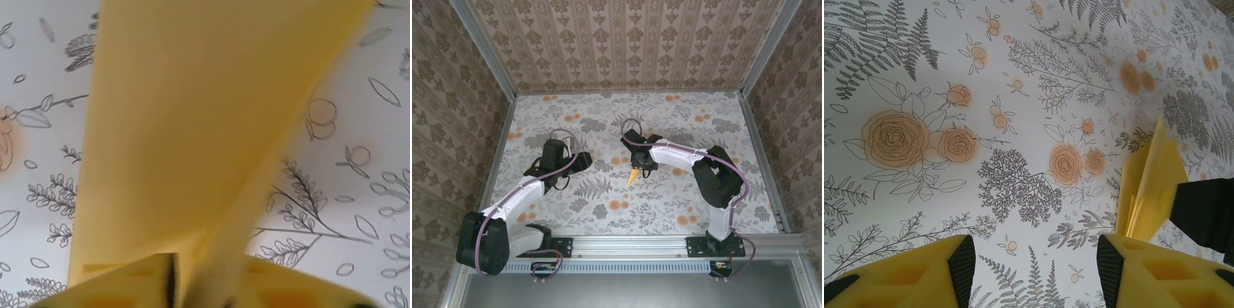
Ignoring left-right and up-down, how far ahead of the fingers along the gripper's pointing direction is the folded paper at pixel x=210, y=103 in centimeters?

3.9 centimetres

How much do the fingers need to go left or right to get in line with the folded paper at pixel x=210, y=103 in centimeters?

Right 0.5 centimetres

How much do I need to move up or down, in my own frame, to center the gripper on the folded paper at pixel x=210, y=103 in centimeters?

Up 3.4 centimetres

